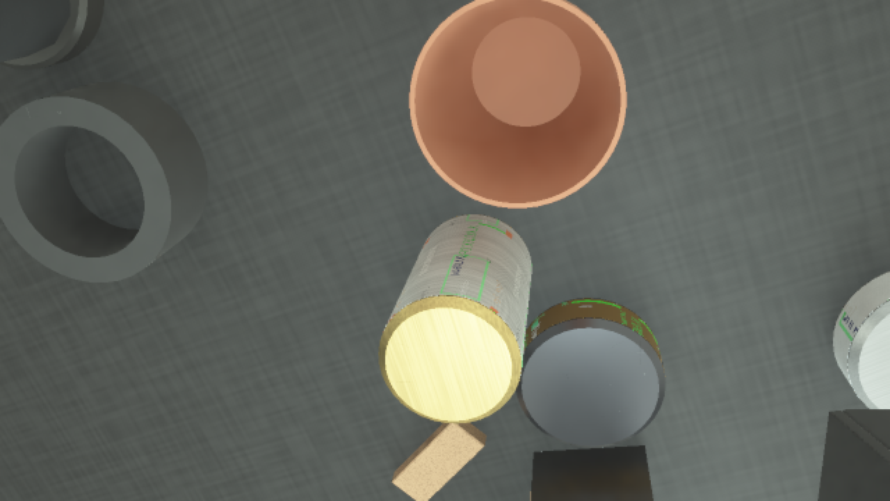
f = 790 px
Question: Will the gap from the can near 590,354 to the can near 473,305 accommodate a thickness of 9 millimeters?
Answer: yes

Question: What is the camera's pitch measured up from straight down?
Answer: 23°

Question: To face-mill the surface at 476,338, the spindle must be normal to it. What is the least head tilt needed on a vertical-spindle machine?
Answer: 0°

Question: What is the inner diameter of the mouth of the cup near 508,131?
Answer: 89 millimeters

